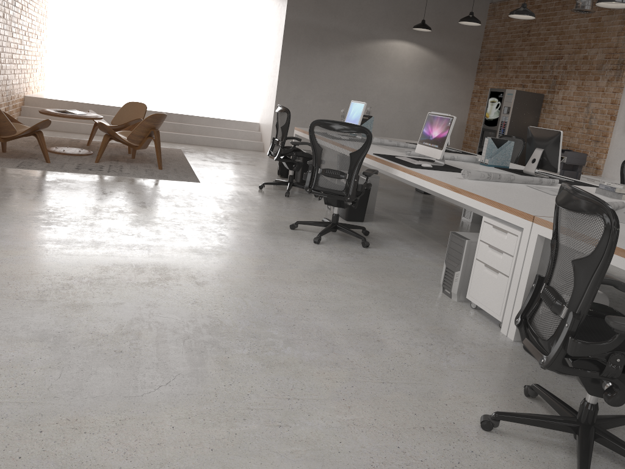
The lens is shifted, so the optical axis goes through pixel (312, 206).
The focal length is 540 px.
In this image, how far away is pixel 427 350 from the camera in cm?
299

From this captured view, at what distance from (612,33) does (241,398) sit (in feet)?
27.6

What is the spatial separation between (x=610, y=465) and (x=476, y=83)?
10159mm

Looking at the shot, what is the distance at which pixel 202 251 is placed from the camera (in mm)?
4129

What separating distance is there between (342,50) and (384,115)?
5.17ft

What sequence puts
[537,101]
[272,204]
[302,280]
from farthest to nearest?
[537,101] > [272,204] > [302,280]

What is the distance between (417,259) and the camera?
473 cm

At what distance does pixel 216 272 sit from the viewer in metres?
3.73

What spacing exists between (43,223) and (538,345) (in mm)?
3668

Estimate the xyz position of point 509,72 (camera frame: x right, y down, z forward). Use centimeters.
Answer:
(379, -260, 1042)

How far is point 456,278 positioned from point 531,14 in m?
5.11

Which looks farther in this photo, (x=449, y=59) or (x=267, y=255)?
(x=449, y=59)

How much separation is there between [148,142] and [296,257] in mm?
3894

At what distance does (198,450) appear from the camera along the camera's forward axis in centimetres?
193

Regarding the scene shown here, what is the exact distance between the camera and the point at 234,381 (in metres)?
2.40

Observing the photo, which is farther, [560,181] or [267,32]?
[267,32]

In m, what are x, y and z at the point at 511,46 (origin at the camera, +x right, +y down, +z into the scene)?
(3.83, -3.08, 10.40)

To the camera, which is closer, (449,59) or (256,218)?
(256,218)

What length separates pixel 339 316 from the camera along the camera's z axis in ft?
10.8

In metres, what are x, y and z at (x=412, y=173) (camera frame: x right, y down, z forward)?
(0.84, -0.29, 4.55)

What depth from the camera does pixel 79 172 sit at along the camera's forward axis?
6.39 metres

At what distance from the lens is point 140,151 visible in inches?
342

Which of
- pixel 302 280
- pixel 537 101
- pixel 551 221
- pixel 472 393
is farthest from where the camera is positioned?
pixel 537 101
